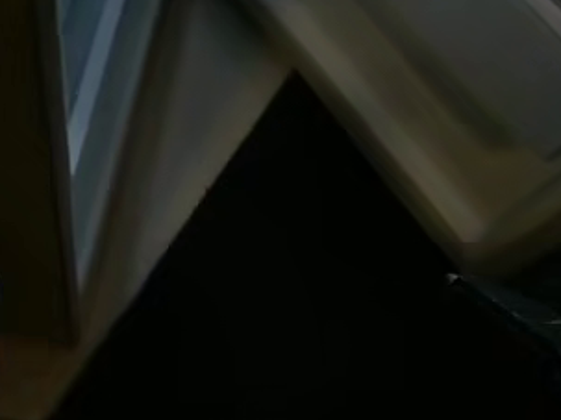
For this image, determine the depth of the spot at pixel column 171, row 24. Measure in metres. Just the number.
0.849

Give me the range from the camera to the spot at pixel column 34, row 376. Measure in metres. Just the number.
0.641

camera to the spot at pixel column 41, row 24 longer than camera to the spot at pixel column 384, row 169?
Nope

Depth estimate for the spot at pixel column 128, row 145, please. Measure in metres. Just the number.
0.774

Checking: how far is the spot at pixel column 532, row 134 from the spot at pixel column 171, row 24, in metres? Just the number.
0.466

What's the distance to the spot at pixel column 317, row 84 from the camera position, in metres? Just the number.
0.828

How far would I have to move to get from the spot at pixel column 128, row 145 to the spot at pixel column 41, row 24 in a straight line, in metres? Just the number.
0.560

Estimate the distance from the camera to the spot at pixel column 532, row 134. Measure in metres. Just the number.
0.529

